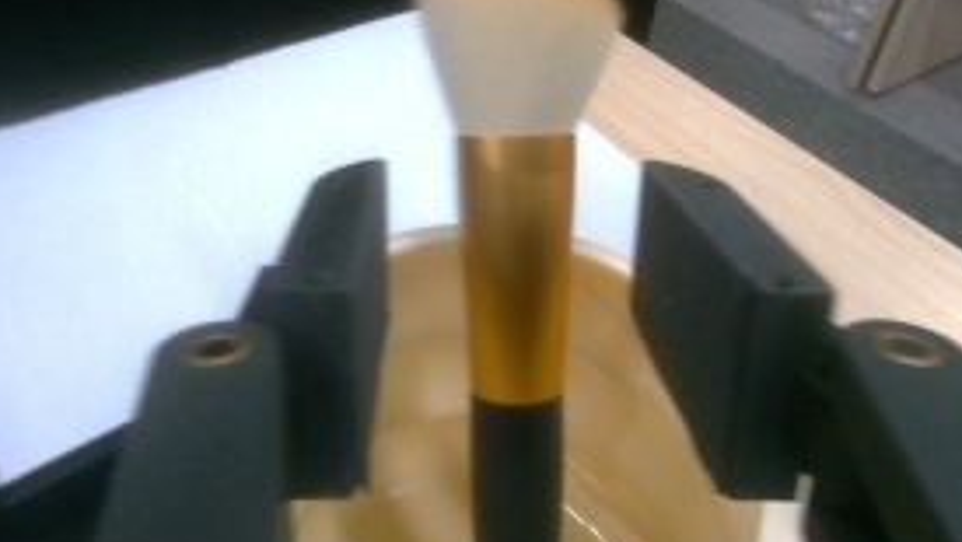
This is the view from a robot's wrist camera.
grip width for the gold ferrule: 1.3 cm
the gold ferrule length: 3.5 cm
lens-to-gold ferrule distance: 9.4 cm
